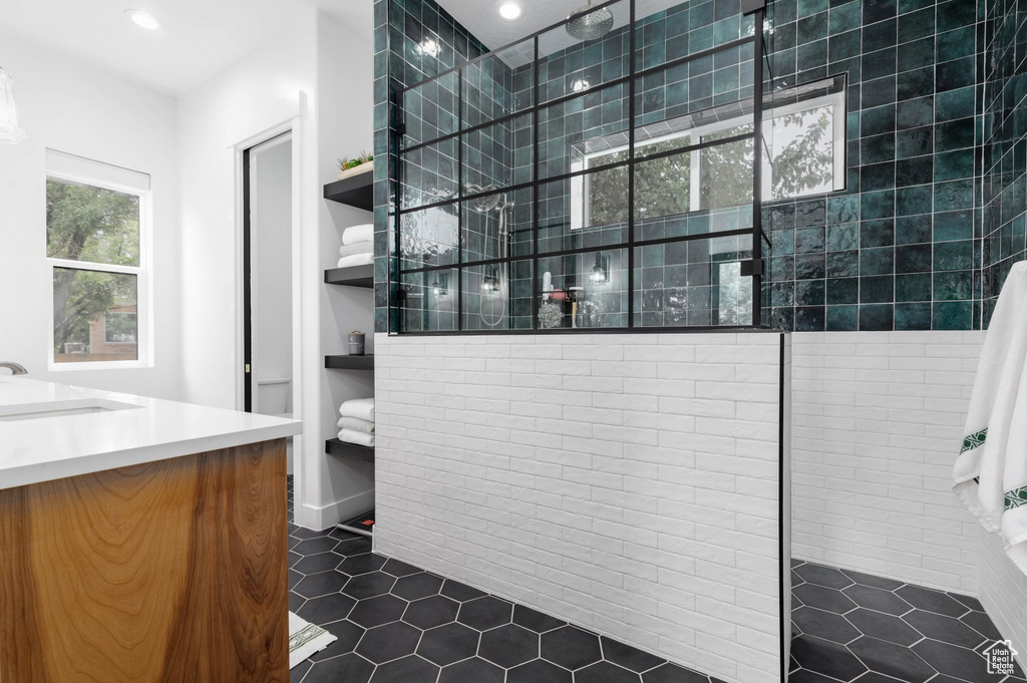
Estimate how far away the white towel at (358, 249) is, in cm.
271.3
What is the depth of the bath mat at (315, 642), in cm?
171.2
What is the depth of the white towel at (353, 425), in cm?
268.4
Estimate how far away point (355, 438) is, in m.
2.652
